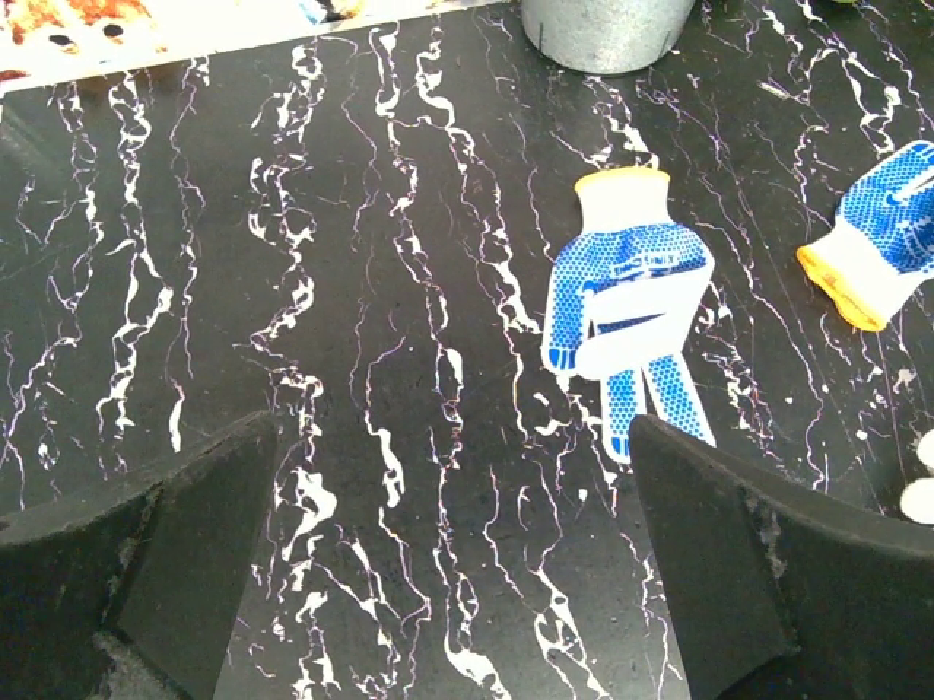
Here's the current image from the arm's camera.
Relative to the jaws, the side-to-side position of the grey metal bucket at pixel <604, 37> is 12 centimetres to the right.
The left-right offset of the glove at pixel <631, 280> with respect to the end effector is 12 centimetres to the right.
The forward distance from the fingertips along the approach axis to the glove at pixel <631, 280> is 22 centimetres.
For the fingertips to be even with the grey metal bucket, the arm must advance 40 centimetres.
